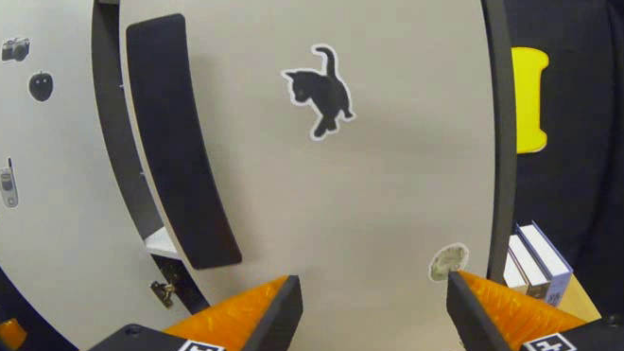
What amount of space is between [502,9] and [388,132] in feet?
0.468

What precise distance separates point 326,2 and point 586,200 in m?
0.889

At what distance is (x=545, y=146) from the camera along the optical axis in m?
0.556

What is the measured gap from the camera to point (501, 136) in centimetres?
19.5

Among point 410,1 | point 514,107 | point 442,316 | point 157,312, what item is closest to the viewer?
point 410,1

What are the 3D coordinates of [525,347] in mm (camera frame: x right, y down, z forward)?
(59, 62, 59)

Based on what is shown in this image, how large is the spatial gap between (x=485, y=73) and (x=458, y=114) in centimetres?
4.3

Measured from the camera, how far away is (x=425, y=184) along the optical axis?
0.698ft

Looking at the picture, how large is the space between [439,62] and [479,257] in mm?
203

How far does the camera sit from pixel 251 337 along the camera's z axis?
0.093 meters

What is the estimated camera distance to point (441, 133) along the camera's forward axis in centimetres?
19.8

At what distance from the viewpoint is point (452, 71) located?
0.595 feet

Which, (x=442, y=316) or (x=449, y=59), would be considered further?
(x=442, y=316)

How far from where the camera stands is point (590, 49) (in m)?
0.437

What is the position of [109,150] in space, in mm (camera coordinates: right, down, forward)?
(-317, -30, 384)

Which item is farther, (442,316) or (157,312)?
(157,312)

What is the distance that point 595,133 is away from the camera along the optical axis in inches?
20.15
